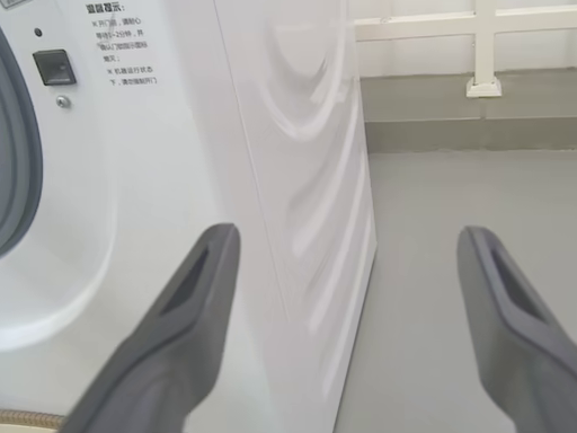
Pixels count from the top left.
The distance from the camera to point (286,306) is 46cm.
Point (375,130) has a depth from the camera of 112cm.
Comparing point (331,302) and point (14,32), the more distant object is point (331,302).
Point (553,169) lies at a distance from point (286,306) of about 70cm.
With point (238,159) set to zero depth, point (553,169) sits at 59cm.
By my estimate, point (416,283) is 79cm from the camera.
